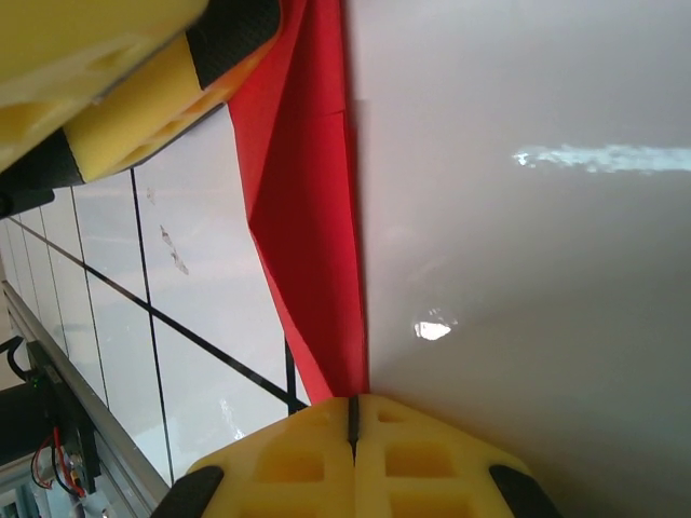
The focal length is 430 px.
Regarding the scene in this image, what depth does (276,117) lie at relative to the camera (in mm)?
87

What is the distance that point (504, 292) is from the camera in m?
0.068

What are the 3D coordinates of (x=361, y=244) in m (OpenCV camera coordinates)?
(0.003, -0.004, 0.088)

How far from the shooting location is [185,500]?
0.185 ft

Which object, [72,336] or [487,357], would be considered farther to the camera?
[72,336]

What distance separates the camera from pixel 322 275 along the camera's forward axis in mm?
90

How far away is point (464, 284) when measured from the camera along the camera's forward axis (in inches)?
2.86

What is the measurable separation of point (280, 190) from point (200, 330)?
83 mm

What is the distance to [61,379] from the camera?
38.4 cm

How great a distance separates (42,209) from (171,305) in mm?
219

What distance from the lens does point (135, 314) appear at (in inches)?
7.97

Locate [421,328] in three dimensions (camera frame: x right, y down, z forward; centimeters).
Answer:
(1.5, 1.2, 8.1)

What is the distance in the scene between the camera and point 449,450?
6.8cm

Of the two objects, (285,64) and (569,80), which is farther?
(285,64)

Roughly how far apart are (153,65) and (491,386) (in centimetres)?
8.9

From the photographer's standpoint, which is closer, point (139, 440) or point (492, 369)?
point (492, 369)

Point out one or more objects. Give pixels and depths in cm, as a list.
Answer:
- paper (313, 237): 8.9 cm

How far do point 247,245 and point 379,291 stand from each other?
0.158ft
